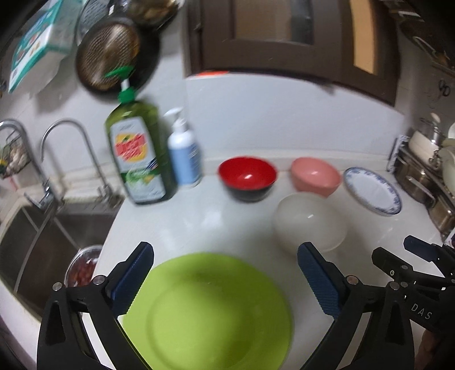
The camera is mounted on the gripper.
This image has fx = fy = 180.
Question: To place the white bowl at x=309, y=222 at the smaller white pump bottle at x=183, y=151, would a person move it down or up in the picture?
Answer: up

Question: If the robot picked up the red bowl at x=247, y=177 and set it down at the green plate at x=207, y=313, would the object move farther from the camera or closer to the camera?
Answer: closer

Question: The smaller white pump bottle at x=183, y=151 stays put while the green plate at x=207, y=313 is moved to it. Is that move closer to the camera or farther from the camera?
Answer: farther

Question: Image-space vertical direction of the white bowl at x=309, y=222 relative to the green soap bottle at x=137, y=153: up or down?
Answer: down

Question: Toward the green plate at x=207, y=313: must the pink bowl at x=315, y=177 shift left or right in the frame?
Answer: left

Question: The blue-rimmed plate at x=371, y=190 doesn't move. Which way, right or left, does the red bowl at x=247, y=177 need to travel in the image to reach it?
Answer: right

Question: The green plate at x=207, y=313: which way does the white bowl at x=309, y=222 have to move to get there, right or left?
Answer: left

Question: To get the green soap bottle at x=137, y=153 onto the green plate at x=207, y=313, is the required image direction down or up?
Answer: down

